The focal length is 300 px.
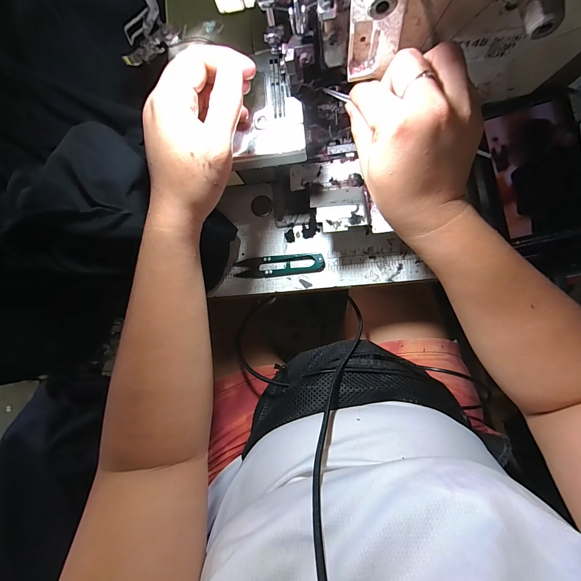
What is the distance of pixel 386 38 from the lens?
0.20 m

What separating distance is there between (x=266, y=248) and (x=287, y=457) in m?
0.22

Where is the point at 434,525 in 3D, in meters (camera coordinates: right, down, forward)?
(0.085, 0.138, 0.179)

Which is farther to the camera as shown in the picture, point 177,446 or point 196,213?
point 177,446

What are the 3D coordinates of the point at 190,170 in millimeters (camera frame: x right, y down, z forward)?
(-65, -78, 198)

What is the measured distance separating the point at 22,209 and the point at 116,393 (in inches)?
5.96

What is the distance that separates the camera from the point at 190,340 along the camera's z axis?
9.66 inches

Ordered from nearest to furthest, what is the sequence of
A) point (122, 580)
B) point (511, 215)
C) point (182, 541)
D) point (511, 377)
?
point (122, 580) < point (182, 541) < point (511, 377) < point (511, 215)

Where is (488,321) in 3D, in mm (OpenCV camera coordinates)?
(150, 23, 231)

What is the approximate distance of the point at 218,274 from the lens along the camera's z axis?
13.68 inches

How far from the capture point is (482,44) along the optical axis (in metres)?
0.22

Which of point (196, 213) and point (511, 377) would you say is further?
point (511, 377)

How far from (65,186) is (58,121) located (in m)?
0.09

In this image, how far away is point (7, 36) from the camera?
0.850 ft

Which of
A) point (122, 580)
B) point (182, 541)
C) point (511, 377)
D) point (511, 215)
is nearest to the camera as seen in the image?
point (122, 580)

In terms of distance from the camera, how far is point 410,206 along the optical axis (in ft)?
0.68

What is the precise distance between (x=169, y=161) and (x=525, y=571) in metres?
0.30

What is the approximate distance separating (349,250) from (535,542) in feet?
0.86

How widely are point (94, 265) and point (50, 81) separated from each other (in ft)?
0.55

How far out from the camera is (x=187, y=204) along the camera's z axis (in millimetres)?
210

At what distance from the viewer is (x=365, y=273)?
34.0 centimetres

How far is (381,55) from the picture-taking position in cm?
20.9

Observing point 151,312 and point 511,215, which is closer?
point 151,312
